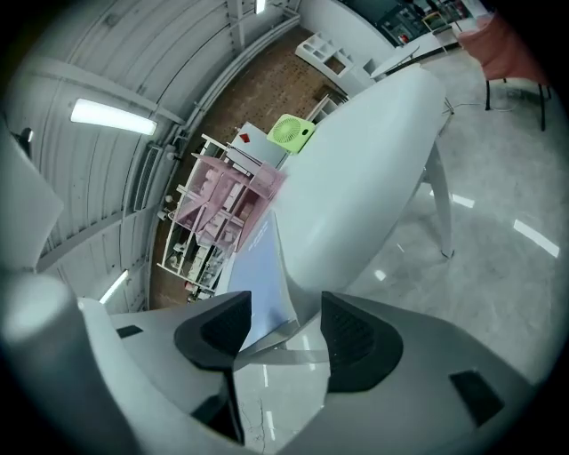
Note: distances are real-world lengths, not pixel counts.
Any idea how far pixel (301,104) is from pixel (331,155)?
My estimate is 10.5 ft.
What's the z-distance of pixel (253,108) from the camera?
7.1 ft.
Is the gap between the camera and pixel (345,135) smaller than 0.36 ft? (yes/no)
no
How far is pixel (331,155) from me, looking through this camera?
0.6 ft or so.
